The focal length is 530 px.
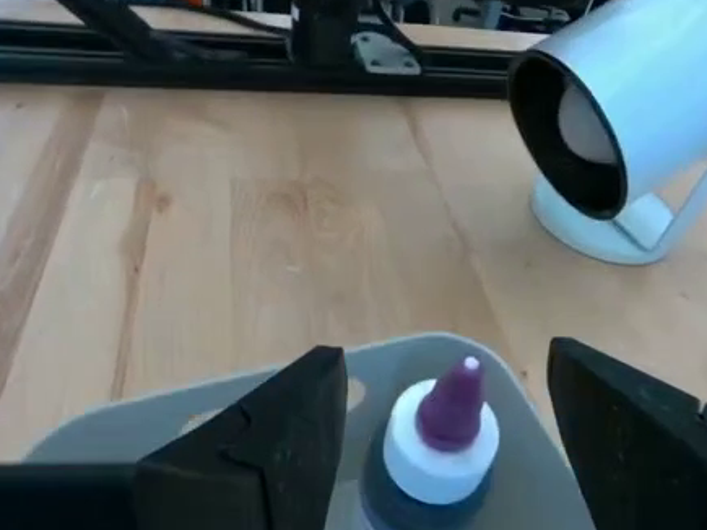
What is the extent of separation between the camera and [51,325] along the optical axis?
25.9 cm

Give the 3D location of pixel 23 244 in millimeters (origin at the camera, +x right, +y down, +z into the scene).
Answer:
(-175, -11, 296)

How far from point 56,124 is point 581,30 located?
0.34 meters

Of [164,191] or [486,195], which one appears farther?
[486,195]

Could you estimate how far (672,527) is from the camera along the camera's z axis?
6.4 centimetres

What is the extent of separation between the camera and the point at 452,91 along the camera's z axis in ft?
1.54

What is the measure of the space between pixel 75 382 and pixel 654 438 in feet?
0.77

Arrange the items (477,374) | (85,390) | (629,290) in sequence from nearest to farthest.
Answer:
(477,374) < (85,390) < (629,290)

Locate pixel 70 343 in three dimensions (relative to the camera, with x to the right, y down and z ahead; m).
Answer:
(-0.129, 0.036, 0.252)

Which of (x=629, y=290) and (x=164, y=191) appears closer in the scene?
(x=629, y=290)

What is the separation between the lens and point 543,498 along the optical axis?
14.7cm

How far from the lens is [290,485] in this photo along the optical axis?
0.227 ft

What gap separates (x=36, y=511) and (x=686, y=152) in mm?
306

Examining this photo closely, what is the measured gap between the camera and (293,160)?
37.9cm

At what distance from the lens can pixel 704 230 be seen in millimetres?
365

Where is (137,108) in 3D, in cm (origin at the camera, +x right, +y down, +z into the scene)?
(-16.0, -11.7, 40.7)

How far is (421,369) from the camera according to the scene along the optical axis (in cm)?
17.3

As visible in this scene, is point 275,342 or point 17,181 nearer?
point 275,342

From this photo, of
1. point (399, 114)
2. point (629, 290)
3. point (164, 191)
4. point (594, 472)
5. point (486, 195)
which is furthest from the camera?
point (399, 114)

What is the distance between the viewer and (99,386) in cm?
23.8

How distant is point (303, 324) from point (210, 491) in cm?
22.4

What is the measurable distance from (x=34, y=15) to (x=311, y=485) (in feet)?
1.73

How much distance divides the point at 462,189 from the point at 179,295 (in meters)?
0.20
